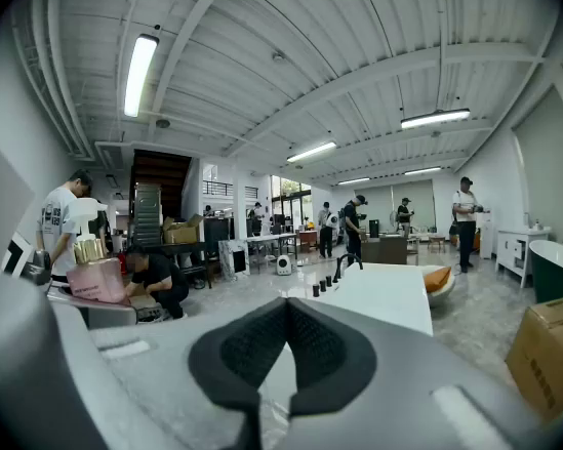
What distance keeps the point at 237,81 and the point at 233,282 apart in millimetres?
3348

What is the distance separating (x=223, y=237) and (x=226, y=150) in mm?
2075

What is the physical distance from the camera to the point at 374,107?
196.1 cm

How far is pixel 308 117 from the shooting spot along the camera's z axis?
2.406m

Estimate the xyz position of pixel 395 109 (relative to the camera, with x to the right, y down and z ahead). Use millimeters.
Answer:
(1956, -2008, 1896)

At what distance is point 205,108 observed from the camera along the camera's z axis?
6.407ft

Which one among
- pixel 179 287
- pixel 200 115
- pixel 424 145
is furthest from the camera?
pixel 424 145

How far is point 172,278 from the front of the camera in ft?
5.023

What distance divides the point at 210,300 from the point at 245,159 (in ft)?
11.195

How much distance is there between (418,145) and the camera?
2972mm

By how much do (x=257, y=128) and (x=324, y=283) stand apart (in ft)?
9.058

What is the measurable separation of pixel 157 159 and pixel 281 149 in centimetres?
298.3

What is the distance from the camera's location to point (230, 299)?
2.216 metres

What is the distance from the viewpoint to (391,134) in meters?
2.707

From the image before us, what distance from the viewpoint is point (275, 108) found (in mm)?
2146

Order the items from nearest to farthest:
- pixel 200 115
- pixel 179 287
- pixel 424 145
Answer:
pixel 179 287
pixel 200 115
pixel 424 145

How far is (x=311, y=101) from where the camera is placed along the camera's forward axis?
5.874ft

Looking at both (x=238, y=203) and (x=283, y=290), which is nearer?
(x=283, y=290)

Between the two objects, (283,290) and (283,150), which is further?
(283,150)

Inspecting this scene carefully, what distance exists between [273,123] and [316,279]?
2.957 meters

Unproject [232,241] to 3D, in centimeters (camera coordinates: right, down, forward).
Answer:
(-99.5, 33.3, 305.4)

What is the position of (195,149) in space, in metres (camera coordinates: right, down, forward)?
(-1.822, -1.582, 2.830)
